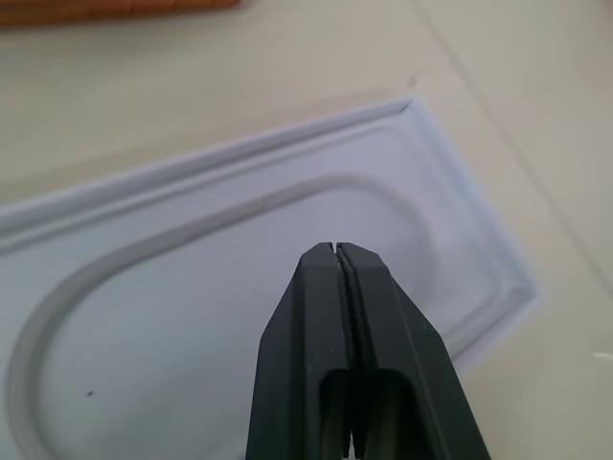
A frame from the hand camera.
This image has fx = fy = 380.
**Nearer to camera: the spot at pixel (425, 252), or the spot at pixel (370, 294)?**
the spot at pixel (370, 294)

**Does the gap between the lens and the spot at pixel (329, 331) exceed 120 millimetres? Reply YES or NO.**
NO

**depth from camera for the spot at pixel (421, 334)
A rough figure will do.**
64 millimetres

**If you stretched a string from the spot at pixel (25, 280) straight to the spot at pixel (370, 294), how long would it be? A rough figure will do.**
85 millimetres

**What distance is the spot at pixel (414, 315) from the camera at? A rough figure will do.**
67 millimetres

**29 millimetres — is the spot at pixel (351, 351) closer than that to the camera? Reply YES or NO.**
NO

**Let me know the depth of the spot at pixel (25, 280). A rough figure will do.**
93 millimetres

